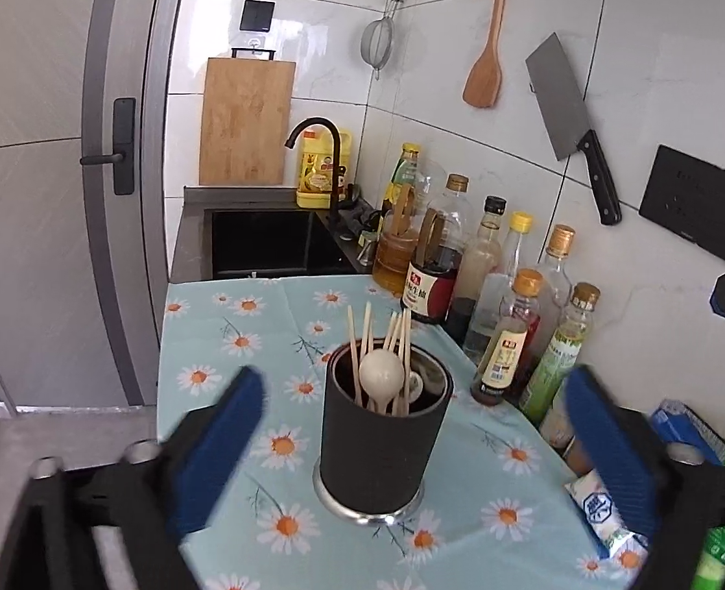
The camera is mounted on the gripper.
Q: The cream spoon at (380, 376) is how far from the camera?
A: 352 millimeters
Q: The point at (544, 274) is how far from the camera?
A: 475 millimeters
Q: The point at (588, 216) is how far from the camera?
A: 457 millimeters
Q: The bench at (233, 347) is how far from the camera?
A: 577 millimeters
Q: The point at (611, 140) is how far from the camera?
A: 402 millimeters
